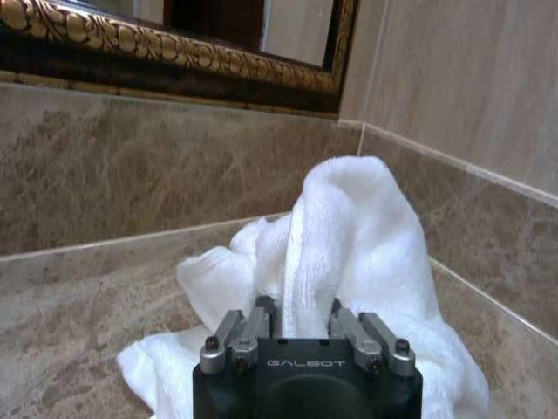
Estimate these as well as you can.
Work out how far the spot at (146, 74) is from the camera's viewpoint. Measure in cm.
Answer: 28.8 cm
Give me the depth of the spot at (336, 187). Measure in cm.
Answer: 18.9 cm
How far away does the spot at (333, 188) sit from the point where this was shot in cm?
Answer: 18.8 cm
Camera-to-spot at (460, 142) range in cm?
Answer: 40.7 cm
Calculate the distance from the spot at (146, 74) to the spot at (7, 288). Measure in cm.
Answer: 18.6 cm
